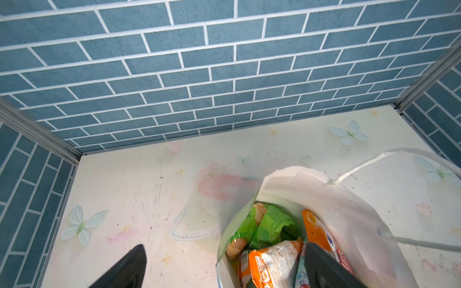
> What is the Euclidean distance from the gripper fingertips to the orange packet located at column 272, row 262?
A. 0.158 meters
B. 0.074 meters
A. 0.158 meters
